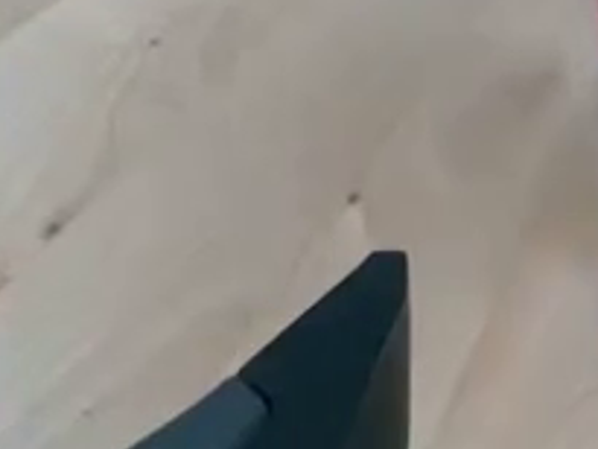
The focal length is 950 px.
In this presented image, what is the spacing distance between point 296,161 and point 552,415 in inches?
3.59

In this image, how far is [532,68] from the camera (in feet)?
1.02

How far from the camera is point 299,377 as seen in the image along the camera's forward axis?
7.7 cm

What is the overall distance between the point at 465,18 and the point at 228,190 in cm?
12.4

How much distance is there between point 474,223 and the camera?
25.6cm

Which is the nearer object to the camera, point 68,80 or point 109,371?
point 109,371

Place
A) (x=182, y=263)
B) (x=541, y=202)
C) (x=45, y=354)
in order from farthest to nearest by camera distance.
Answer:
1. (x=541, y=202)
2. (x=182, y=263)
3. (x=45, y=354)

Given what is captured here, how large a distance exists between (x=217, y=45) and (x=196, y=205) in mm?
59

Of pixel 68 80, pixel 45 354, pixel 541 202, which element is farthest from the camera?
pixel 541 202

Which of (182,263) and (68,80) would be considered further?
(68,80)

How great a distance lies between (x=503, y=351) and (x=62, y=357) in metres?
0.10

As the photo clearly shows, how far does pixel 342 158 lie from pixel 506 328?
63 millimetres

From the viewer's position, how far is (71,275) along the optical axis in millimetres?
210

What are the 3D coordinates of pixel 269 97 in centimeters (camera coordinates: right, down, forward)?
(-0.7, -3.5, 26.2)

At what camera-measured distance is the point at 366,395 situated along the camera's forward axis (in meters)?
0.08

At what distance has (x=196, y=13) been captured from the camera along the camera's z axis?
27.5cm

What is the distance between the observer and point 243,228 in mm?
231

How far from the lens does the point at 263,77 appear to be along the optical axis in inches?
10.49

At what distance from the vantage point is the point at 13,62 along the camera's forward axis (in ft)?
0.80

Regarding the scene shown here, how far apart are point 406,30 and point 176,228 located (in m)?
0.12

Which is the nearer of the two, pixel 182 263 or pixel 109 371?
pixel 109 371

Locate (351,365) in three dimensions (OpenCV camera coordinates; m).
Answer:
(0.005, 0.012, 0.079)

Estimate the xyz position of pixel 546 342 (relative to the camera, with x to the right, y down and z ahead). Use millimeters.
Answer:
(64, 30, 237)
